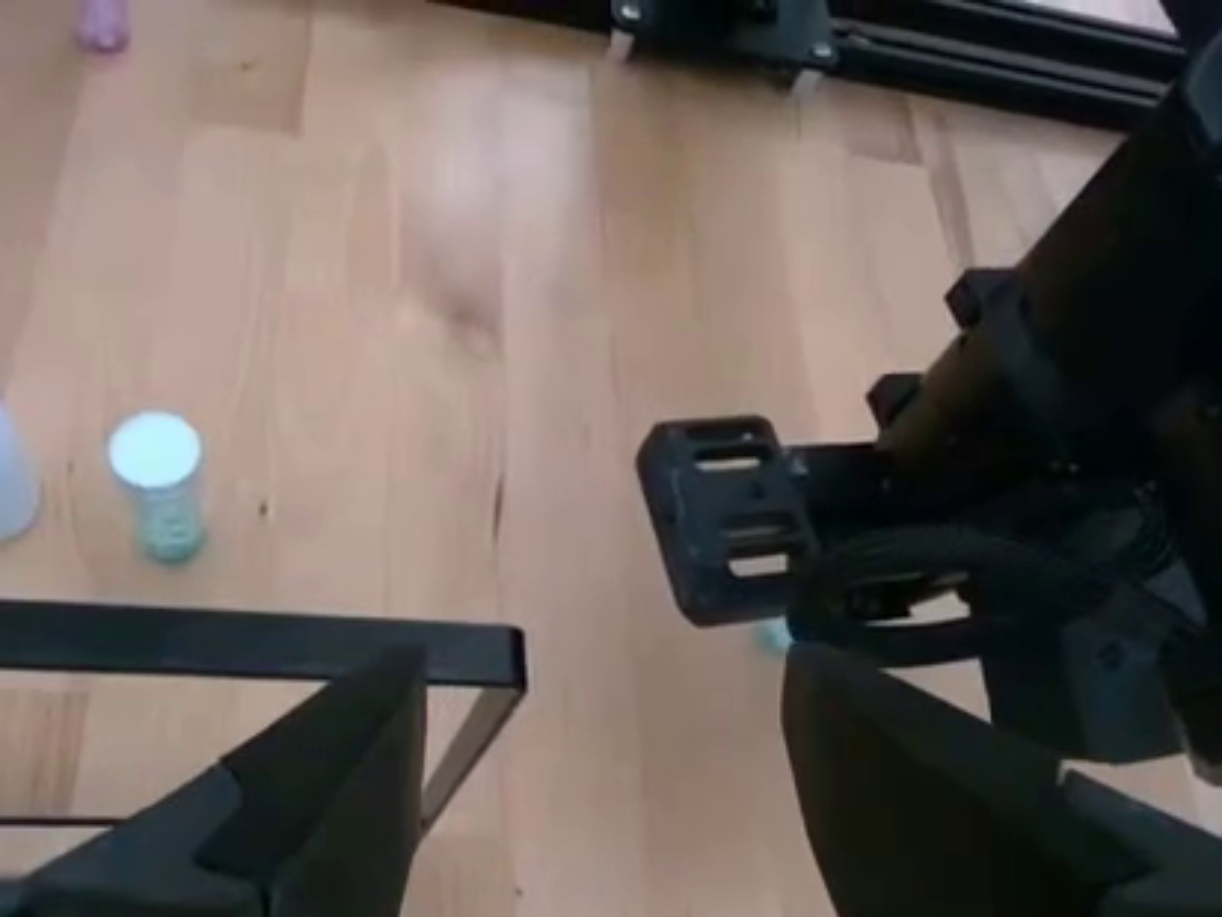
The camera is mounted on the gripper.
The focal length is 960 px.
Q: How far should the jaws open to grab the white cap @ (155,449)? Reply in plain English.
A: Just about 2.8 centimeters.
